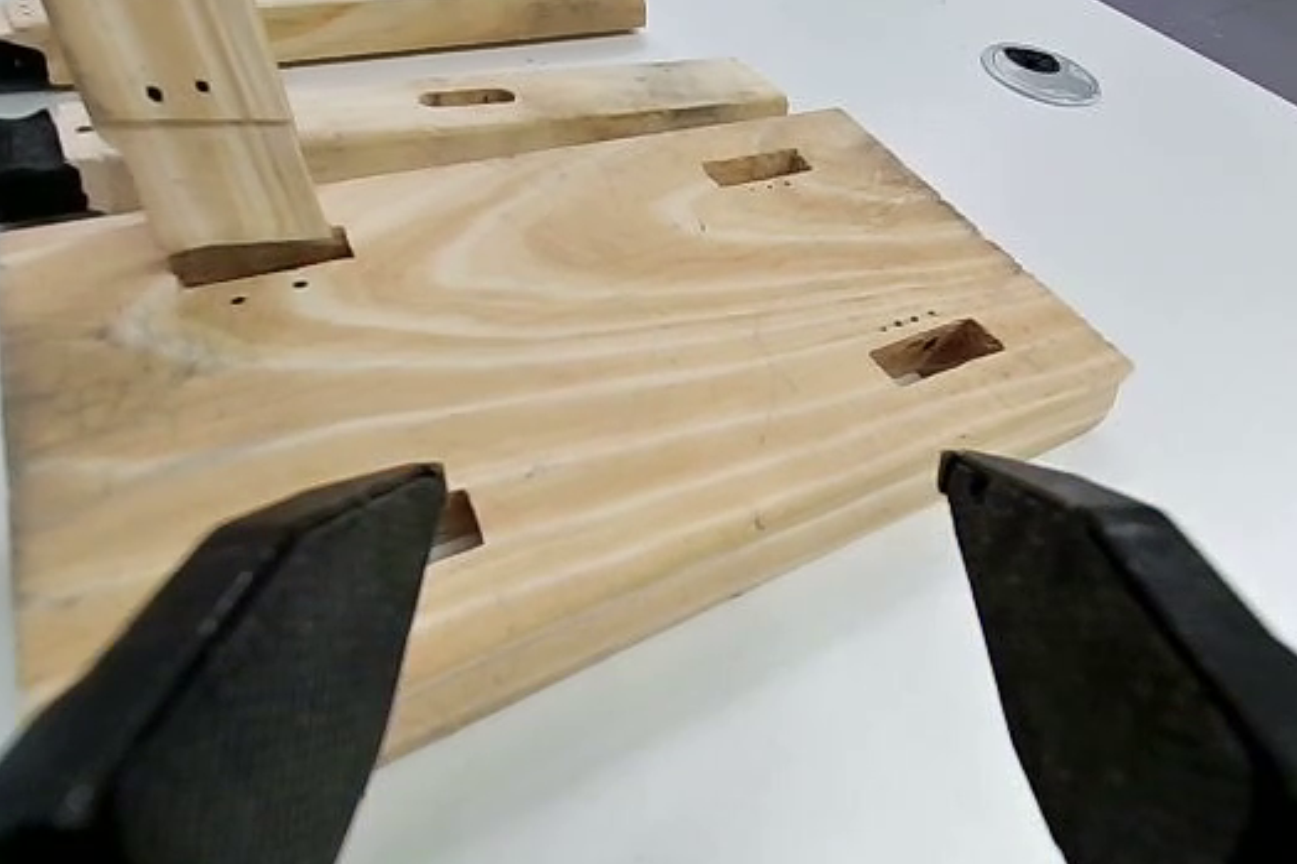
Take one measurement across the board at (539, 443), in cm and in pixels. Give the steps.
Physical span ≈ 23.5 cm
Opposite edges: (12, 525), (1120, 353)
Span in pixels = √((1120 − 12)² + (525 − 353)²) = 1121 px
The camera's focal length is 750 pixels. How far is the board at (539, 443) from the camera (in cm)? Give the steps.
Distance from the camera = focal length × physical span / span in pixels = 750 × 23.5 / 1121 = 15.7 cm
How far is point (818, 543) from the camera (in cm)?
16.6
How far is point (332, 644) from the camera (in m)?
0.07
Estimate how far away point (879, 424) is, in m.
0.17
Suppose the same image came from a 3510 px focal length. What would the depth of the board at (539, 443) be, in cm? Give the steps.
Distance from the camera = focal length × physical span / span in pixels = 3510 × 23.5 / 1121 = 73.6 cm
